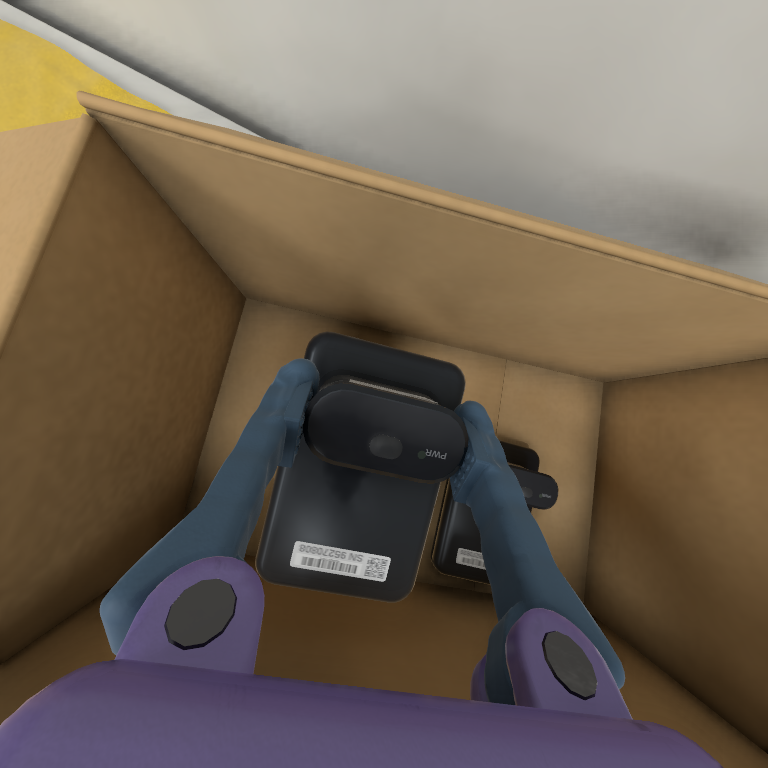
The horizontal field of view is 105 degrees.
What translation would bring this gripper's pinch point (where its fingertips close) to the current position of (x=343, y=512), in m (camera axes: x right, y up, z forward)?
(-0.021, -0.056, 0.018)

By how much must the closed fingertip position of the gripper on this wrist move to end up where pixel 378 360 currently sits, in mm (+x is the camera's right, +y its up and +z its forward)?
(-3, 24, 16)

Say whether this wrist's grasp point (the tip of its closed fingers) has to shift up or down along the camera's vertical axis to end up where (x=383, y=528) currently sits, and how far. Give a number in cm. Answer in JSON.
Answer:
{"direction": "down", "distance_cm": 6.6}

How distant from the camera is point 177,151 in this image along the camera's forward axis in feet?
0.440

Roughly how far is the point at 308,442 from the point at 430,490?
84 mm

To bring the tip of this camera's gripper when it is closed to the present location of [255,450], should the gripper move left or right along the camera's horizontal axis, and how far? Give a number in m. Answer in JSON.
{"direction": "left", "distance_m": 0.036}

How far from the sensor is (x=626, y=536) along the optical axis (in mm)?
280

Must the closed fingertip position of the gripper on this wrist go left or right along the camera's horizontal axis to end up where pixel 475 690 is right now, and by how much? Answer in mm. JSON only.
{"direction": "right", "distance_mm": 20}

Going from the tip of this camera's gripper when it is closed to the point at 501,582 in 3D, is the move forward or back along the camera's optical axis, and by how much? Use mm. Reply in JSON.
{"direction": "back", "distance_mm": 58}

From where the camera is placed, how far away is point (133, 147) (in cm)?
13.7

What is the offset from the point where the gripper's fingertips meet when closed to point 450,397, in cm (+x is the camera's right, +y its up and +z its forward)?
(3.6, 0.4, 2.1)

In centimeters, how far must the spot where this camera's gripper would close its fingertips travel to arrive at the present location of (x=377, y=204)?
9.9

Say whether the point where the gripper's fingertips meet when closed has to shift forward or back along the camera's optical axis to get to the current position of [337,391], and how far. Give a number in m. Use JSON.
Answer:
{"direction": "back", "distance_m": 0.033}

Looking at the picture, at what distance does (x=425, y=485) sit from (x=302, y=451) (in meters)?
0.068

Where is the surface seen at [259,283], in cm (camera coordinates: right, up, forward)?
(-11.3, 9.1, 26.3)

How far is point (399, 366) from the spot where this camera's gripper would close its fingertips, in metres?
0.028

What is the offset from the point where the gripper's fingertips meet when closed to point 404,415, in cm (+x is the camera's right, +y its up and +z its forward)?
(0.8, 0.0, -3.0)

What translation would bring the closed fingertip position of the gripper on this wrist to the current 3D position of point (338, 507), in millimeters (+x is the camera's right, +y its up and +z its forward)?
(-24, -53, 18)

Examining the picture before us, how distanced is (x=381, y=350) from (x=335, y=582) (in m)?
0.126

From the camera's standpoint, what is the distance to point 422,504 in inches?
6.22
